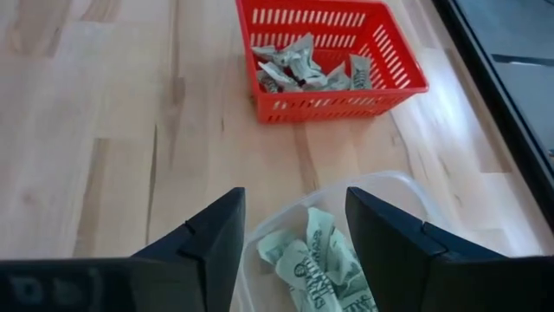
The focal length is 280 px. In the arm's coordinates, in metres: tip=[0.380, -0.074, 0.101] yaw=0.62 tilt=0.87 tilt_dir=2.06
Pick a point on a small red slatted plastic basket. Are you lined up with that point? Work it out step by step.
Small red slatted plastic basket: at (352, 27)
Where the gripper would land if it went straight down: (268, 249)
Offset right in the image ≈ 0.082 m
Offset up in the image ≈ 0.219 m
Image right, in the arm's axes = (cos(yaw), sin(yaw)) = (cos(0.62), sin(0.62)) = (0.814, 0.581)
Image up, in the arm's axes = (-sin(yaw), cos(yaw)) = (-0.581, 0.814)
Move = offset right × image right + offset up × image up = 0.082 × (0.814, 0.581) + 0.219 × (-0.581, 0.814) = (-0.060, 0.226) m
New position = tip + move = (0.380, -0.074) + (-0.060, 0.226) = (0.320, 0.152) m
Length of the move = √((-0.060)² + 0.226²) = 0.234 m
Lined up (within 0.02 m)? 0.234 ≥ 0.02, so no
